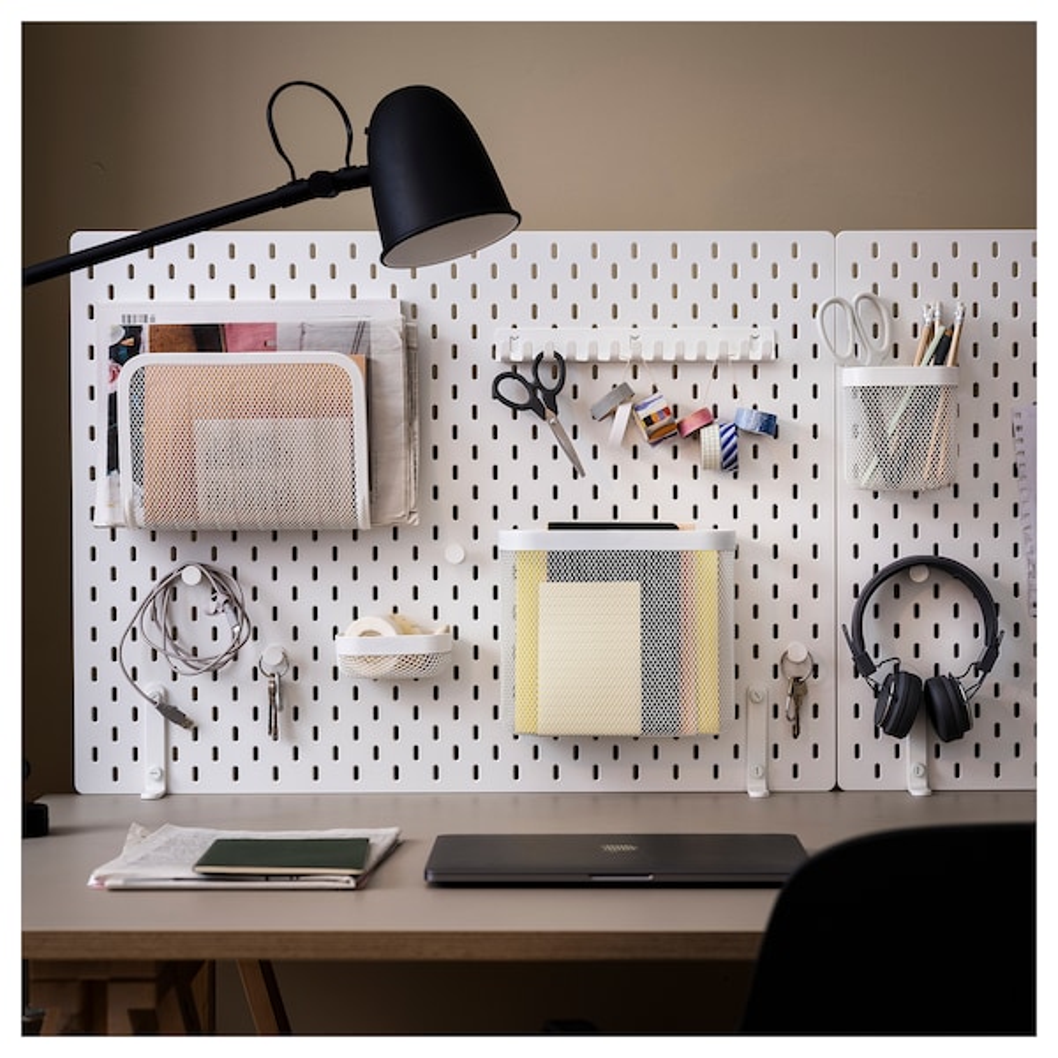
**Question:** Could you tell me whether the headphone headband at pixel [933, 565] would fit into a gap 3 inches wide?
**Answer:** no

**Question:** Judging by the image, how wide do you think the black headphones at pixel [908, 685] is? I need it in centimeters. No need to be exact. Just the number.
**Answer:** 14

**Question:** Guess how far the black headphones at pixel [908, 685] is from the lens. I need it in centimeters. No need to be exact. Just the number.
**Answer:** 185

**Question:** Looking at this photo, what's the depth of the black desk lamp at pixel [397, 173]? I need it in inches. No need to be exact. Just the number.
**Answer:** 61

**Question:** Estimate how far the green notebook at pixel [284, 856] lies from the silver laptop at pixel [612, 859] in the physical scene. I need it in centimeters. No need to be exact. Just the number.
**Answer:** 28

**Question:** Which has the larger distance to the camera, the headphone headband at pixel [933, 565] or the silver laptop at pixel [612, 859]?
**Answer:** headphone headband

